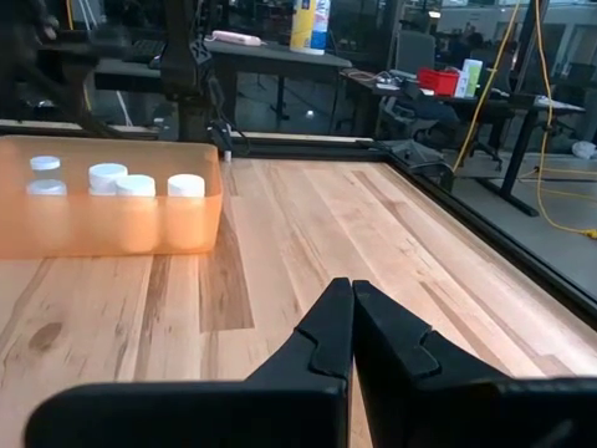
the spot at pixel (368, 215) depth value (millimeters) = 567
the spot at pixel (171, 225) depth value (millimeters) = 411
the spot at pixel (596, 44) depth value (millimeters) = 3569
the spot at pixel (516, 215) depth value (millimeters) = 2828
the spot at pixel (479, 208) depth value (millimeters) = 2882
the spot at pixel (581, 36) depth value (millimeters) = 3531
